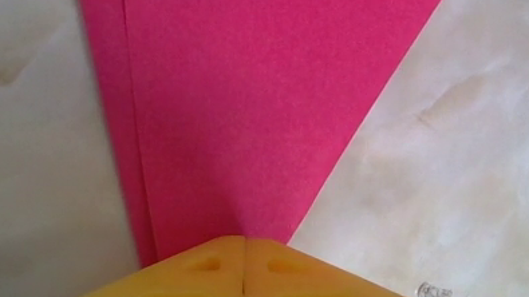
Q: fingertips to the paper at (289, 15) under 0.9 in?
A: Nope
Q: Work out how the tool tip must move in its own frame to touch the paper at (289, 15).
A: Right 0.3 in, up 1.6 in and forward 0.7 in
